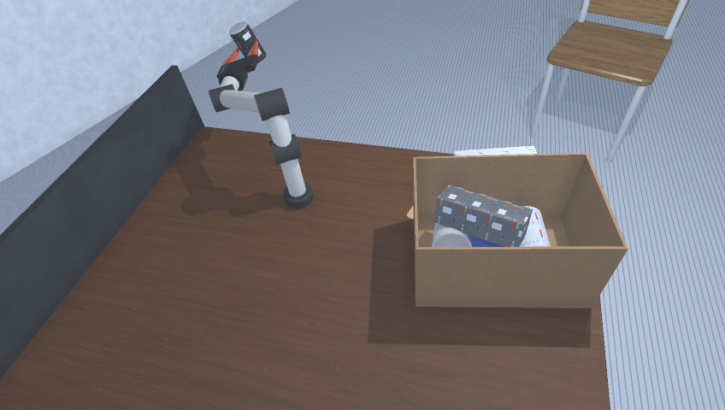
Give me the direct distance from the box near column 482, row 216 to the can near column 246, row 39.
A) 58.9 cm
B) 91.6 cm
B
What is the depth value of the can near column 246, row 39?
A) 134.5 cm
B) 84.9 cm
A
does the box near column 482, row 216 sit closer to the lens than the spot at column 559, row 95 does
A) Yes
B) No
A
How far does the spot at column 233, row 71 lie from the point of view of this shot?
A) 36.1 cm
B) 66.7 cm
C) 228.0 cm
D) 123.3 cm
D
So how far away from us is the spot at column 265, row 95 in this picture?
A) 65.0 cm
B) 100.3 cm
B
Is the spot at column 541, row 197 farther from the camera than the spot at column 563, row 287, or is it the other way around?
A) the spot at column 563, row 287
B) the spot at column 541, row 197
B
